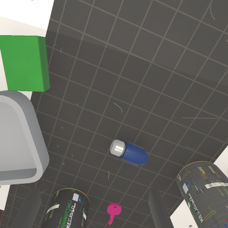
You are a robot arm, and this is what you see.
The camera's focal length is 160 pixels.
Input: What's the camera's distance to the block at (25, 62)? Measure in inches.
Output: Close to 5.8 in.
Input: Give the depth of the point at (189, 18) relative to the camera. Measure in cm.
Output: 15.3 cm, roughly.
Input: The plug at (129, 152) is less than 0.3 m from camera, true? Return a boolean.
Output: true
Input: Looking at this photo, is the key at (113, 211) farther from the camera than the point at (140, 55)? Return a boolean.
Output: true
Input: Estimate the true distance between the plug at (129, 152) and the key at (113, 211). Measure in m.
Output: I get 0.113 m.
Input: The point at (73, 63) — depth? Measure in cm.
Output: Depth: 16.5 cm.
